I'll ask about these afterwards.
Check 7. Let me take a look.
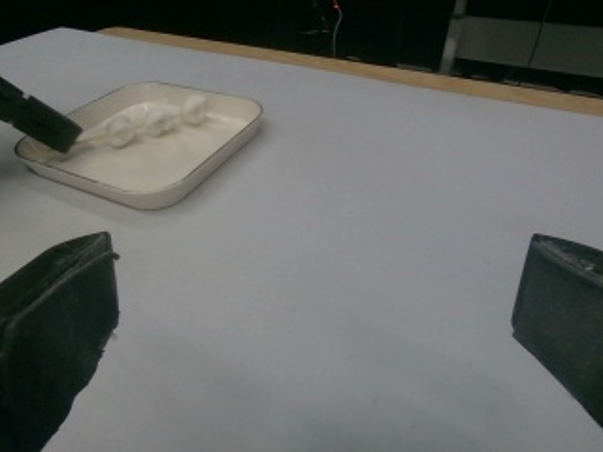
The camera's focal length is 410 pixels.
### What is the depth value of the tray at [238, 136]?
I'd estimate 29.7 centimetres.

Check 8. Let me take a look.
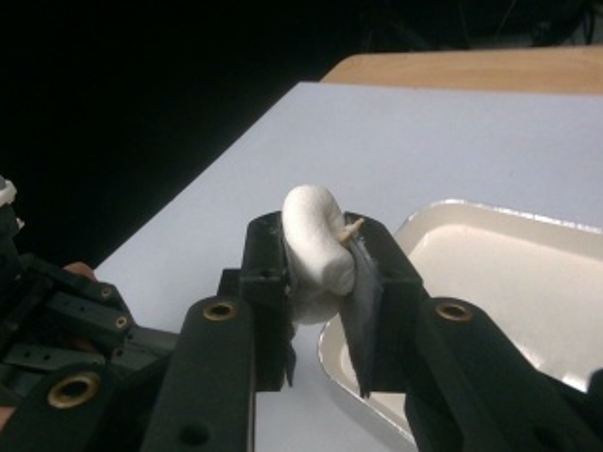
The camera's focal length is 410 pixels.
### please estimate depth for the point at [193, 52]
I'd say 97.1 centimetres.

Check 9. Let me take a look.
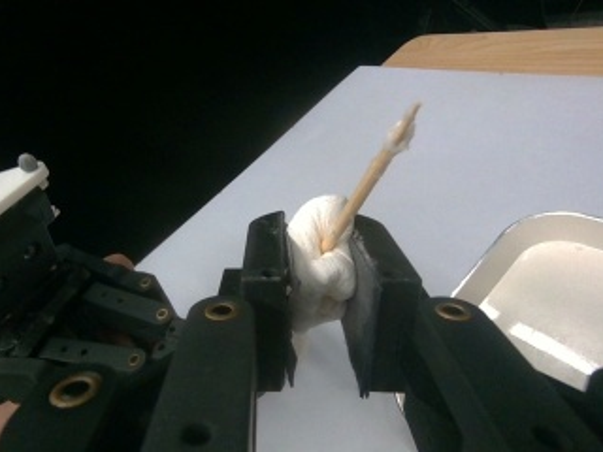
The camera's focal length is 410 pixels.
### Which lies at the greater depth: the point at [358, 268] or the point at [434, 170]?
The point at [434, 170] lies farther out.

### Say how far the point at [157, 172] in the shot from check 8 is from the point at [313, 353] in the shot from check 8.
~82.7 centimetres

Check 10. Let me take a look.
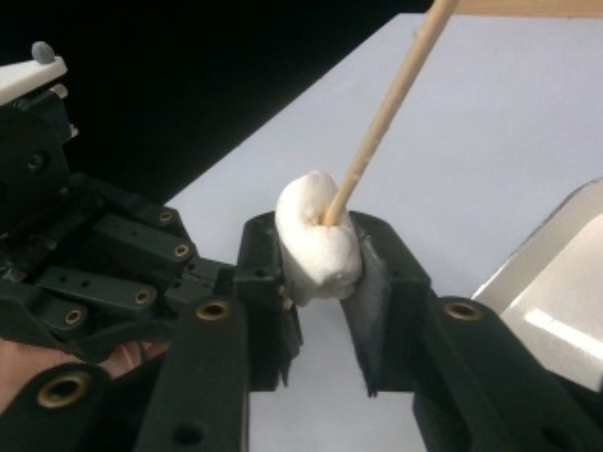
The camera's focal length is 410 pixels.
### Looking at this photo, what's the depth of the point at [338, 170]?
35.1 centimetres, roughly.

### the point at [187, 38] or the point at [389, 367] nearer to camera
The point at [389, 367] is closer to the camera.

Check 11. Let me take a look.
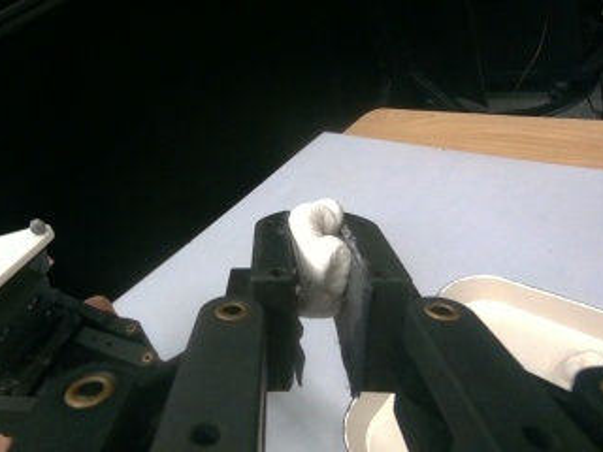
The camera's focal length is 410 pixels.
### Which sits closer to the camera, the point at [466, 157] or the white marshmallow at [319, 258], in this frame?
The white marshmallow at [319, 258] is nearer the lens.

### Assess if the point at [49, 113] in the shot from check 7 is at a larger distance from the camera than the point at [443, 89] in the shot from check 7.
No

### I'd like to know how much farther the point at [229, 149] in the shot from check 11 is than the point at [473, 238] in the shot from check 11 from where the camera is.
Just about 71.3 centimetres.

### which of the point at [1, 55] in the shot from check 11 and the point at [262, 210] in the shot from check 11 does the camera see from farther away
the point at [1, 55] in the shot from check 11

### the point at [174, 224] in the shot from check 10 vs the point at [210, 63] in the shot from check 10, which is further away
The farther one is the point at [210, 63] in the shot from check 10.

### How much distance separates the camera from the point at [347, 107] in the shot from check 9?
I'd say 48.3 centimetres.

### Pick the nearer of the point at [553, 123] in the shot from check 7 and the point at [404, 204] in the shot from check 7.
I'd say the point at [404, 204] in the shot from check 7.

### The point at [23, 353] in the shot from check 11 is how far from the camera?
The point at [23, 353] in the shot from check 11 sits about 18.5 centimetres away.

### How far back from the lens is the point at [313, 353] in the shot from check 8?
It's about 27.8 centimetres away.

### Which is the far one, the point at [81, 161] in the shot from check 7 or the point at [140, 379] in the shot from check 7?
The point at [81, 161] in the shot from check 7 is the more distant one.

